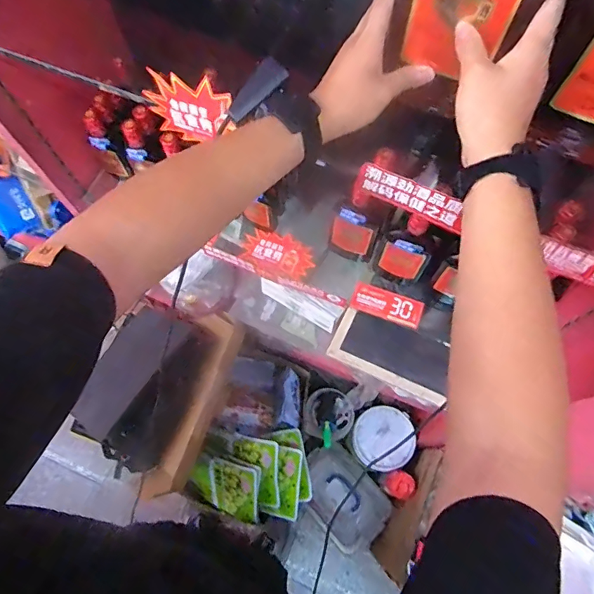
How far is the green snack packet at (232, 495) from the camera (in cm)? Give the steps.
Opposite edges: (214, 458), (255, 522)
True size ≈ 17.7 cm
Apparent size = √((255 − 214)² + (522 − 458)²) = 76 px
Focal length ≈ 450 px
Distance from the camera = focal length × true size ÷ apparent size = 450 × 17.7 ÷ 76 = 104.8 cm
